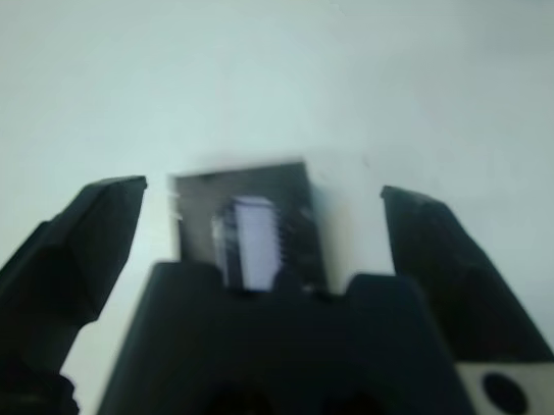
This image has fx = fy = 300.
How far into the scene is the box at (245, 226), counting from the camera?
The camera is 12.6 cm from the box at (245, 226).
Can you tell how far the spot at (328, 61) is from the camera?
That's 16.6 cm.
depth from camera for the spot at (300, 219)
Roughly 12.5 cm.
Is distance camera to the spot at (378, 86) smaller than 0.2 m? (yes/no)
Yes.
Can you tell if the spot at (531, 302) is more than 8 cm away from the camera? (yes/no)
Yes.
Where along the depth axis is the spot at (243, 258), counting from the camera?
That's 12.2 cm.
